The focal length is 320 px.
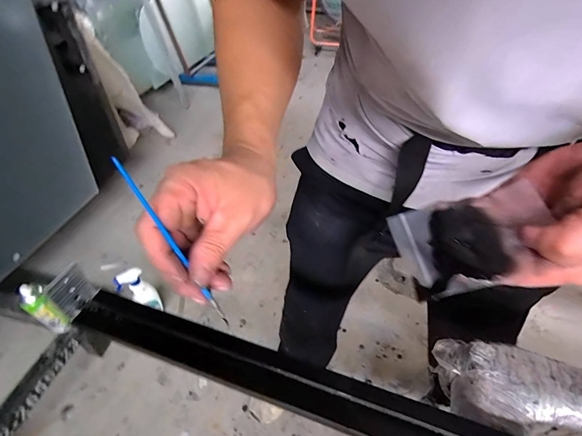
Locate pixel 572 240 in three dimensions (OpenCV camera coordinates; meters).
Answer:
(0.161, 0.013, 0.189)

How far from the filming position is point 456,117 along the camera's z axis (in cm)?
27.6

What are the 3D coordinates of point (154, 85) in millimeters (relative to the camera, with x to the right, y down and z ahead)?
(-927, -904, 2199)

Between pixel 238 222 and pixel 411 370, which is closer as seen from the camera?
pixel 238 222

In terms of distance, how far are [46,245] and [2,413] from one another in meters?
0.62

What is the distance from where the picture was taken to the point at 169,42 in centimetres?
223.0

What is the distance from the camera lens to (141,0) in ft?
6.58

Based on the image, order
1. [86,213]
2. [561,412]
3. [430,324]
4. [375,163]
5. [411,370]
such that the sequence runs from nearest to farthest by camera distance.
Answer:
[561,412] → [375,163] → [430,324] → [411,370] → [86,213]

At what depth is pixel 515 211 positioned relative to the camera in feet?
0.78

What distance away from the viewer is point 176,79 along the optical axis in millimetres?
2349

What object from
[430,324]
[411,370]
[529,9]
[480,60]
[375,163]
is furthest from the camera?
[411,370]

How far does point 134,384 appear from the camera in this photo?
1.02m

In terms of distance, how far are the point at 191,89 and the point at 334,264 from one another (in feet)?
7.33

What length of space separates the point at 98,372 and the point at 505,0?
1287 mm

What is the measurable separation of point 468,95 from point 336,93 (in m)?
0.23

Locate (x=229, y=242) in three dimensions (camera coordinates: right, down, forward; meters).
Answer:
(-0.046, 0.018, 0.242)

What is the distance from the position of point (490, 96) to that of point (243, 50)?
219 millimetres

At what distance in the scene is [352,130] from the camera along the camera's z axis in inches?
17.10

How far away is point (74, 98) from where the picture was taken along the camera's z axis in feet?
4.37

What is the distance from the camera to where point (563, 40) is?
0.20m

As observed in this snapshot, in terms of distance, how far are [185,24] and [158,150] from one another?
1069mm

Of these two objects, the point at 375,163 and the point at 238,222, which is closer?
the point at 238,222

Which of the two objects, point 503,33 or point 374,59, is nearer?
point 503,33
